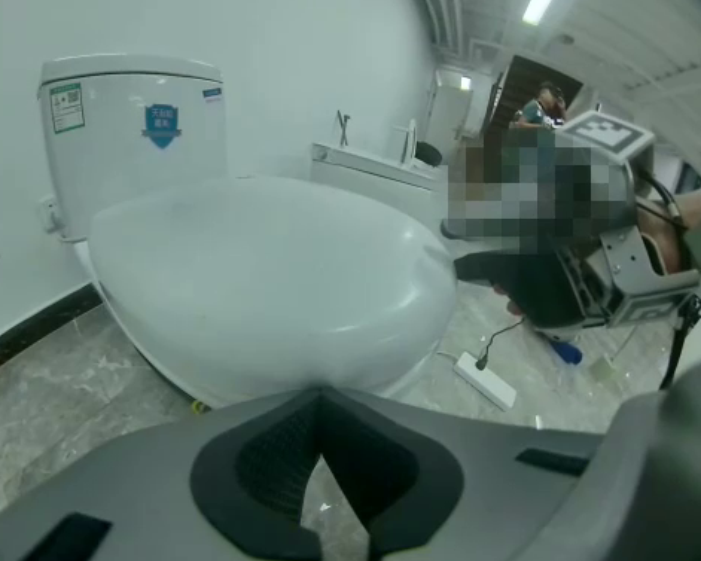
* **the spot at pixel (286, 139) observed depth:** 104 centimetres.
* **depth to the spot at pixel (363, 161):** 86 centimetres.
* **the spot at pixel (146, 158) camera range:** 24 centimetres.
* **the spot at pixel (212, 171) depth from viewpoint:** 37 centimetres.
